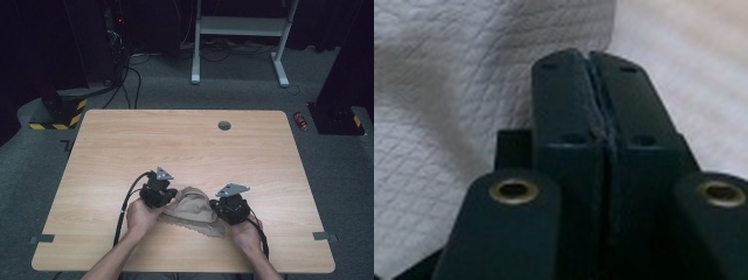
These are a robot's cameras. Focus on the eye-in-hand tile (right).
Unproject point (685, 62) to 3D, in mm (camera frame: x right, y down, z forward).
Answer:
(30, -19, 141)

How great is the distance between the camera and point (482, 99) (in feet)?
0.386

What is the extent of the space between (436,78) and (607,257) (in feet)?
0.183

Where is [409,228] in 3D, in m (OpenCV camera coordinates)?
(-0.028, 0.016, 0.107)

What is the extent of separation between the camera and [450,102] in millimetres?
118

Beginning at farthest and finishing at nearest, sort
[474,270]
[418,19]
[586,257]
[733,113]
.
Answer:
1. [733,113]
2. [418,19]
3. [586,257]
4. [474,270]

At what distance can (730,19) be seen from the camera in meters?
0.145

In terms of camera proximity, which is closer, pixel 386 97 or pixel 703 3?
pixel 386 97

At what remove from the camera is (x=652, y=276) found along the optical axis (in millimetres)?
83

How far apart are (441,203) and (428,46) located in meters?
0.032

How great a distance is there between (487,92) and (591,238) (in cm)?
4.7

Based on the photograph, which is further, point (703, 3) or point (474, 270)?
point (703, 3)

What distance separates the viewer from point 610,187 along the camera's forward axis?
0.083 meters

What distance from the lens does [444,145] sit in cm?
11.7

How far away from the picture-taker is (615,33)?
13.9 centimetres

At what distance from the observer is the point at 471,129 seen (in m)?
0.116

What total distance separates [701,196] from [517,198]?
23mm

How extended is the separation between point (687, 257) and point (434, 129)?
0.217ft

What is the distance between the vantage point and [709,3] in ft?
0.482

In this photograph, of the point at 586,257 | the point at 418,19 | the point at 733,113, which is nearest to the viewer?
the point at 586,257

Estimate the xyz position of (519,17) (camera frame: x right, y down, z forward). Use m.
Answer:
(-0.009, -0.026, 0.118)

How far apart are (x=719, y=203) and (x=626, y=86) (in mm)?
30
